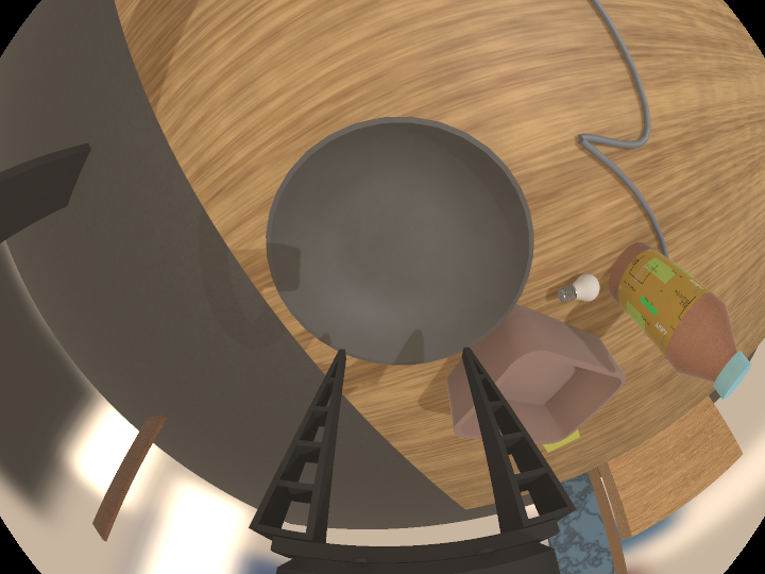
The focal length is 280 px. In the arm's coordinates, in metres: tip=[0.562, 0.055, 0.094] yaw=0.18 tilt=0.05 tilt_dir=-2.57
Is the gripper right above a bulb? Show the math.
Bulb: pixel (580, 289)
Where the gripper would land: (404, 293)
Gap right in the image ~ 0.135 m
Gap up in the image ~ 0.012 m
Image right, in the arm's axes = (cos(yaw), sin(yaw)) = (cos(0.18), sin(0.18)) = (0.984, 0.179)
Image up, in the arm's axes = (-sin(yaw), cos(yaw)) = (-0.179, 0.984)
Move = gap right * image right + gap up * image up = 0.135 * (0.984, 0.179) + 0.012 * (-0.179, 0.984) = (0.131, 0.036) m
Target = tip + move = (0.562, 0.055) + (0.131, 0.036) = (0.693, 0.091) m
Length of the move = sqrt(0.131**2 + 0.036**2) = 0.136 m
Lined up (within 0.02 m)? 0.136 >= 0.02, so no
